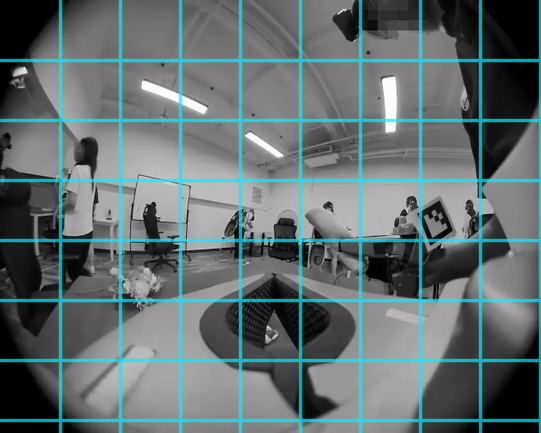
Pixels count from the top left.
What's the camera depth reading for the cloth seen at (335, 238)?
0.21 m
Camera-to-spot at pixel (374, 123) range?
2.13 m
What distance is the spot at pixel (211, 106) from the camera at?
2.06 m
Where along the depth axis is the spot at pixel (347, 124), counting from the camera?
2.40 m
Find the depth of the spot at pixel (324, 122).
2.38 m
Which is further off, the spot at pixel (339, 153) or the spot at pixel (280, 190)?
The spot at pixel (280, 190)
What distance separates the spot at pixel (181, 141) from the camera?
2.56 m
